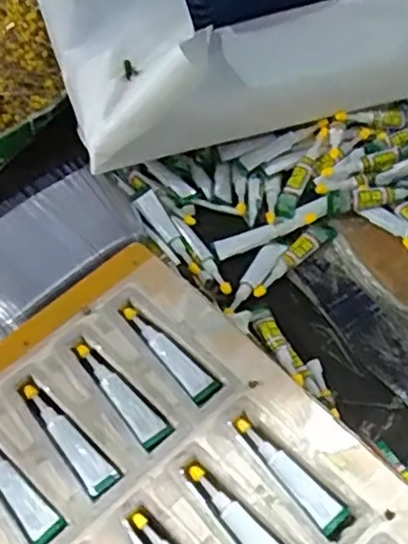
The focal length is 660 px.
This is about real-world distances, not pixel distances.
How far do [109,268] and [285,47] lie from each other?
0.223 m

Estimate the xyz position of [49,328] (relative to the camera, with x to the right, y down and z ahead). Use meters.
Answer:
(-0.106, 0.039, 0.454)

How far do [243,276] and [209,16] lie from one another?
7.96 inches

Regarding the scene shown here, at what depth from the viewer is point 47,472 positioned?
398 mm

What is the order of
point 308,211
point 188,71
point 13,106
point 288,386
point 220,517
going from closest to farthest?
point 220,517 < point 288,386 < point 188,71 < point 308,211 < point 13,106

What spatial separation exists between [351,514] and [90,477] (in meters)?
0.157

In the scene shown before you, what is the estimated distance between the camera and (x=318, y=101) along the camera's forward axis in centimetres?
54.8

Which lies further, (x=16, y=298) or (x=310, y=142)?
(x=310, y=142)

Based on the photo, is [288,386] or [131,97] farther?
[131,97]

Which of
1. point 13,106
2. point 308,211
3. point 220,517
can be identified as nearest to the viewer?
point 220,517

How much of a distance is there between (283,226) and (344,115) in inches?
4.51

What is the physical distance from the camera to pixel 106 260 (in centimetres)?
48.4

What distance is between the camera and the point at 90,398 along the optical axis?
42.5cm

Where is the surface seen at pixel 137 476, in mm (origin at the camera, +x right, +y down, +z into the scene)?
(-40, 123, 395)

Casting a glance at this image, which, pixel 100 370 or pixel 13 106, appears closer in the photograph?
pixel 100 370

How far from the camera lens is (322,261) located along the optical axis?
517 mm

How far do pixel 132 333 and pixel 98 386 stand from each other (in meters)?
0.043

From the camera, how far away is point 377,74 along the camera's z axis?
54.4cm

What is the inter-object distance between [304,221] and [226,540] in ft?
0.840

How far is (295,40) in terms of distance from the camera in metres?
0.522

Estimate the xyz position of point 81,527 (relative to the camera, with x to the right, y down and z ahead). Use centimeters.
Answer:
(-7.1, 14.8, 38.1)

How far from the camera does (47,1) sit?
62.8 cm

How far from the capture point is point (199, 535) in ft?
1.233
